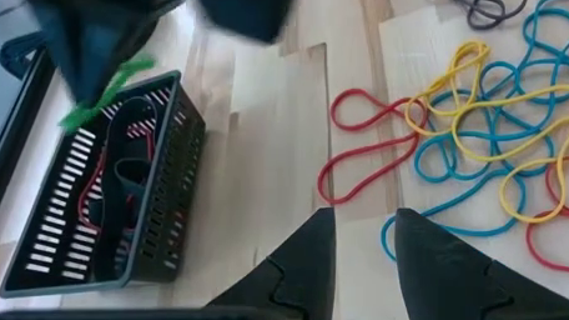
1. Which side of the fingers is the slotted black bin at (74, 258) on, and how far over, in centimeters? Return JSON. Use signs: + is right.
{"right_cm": -19.9}
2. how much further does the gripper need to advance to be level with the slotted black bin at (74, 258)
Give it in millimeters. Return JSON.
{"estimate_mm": 155}
